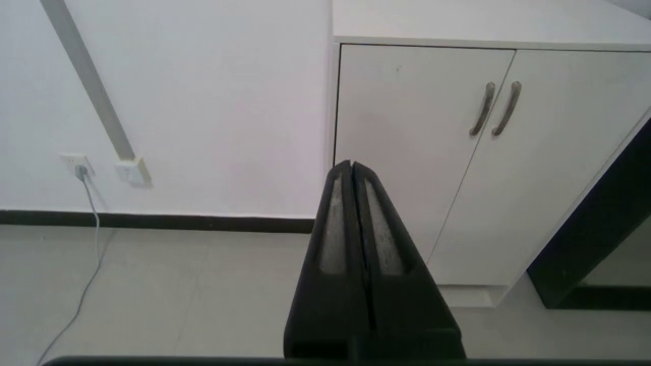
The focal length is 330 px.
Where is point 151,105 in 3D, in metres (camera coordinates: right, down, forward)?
(-0.416, -0.193, 0.803)

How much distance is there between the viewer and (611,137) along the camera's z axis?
0.543 meters

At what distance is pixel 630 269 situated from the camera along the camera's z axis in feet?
2.753

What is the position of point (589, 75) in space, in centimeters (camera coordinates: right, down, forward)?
(37.7, -15.6, 47.2)

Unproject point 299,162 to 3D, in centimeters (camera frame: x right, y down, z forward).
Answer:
(-6.7, -6.4, 92.0)

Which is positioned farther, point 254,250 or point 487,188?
point 254,250

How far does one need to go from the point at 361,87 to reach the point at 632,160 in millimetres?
612

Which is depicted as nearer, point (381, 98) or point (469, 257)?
point (381, 98)

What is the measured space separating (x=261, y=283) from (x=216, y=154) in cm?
39.8

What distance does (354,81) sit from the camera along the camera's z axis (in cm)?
46.4

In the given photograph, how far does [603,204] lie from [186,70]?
982mm

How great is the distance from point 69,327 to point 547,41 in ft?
4.022

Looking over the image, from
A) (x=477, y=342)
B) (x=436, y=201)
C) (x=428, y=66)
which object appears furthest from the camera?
(x=477, y=342)

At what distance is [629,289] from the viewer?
0.912m

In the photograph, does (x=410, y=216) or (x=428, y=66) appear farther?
(x=410, y=216)

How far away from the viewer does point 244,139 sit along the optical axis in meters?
0.871

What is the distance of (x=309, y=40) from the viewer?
697mm

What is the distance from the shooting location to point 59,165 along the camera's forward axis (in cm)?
94.2

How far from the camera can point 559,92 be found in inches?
19.22

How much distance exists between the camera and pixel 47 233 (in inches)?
43.25

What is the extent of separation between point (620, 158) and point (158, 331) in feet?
3.827

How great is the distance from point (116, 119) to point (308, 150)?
0.483 metres

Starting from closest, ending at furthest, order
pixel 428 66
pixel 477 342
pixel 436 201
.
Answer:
pixel 428 66, pixel 436 201, pixel 477 342
